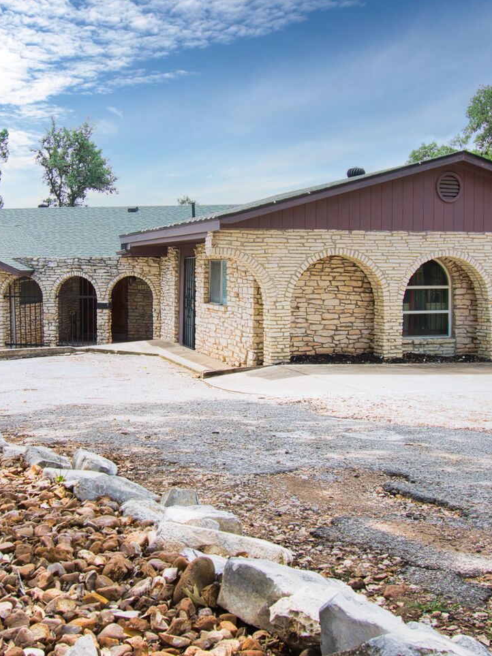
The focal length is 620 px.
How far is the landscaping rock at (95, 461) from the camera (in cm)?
441.8
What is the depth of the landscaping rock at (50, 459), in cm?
446.9
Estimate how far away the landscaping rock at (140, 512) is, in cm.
345.5
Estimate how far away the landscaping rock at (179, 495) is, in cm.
371.7
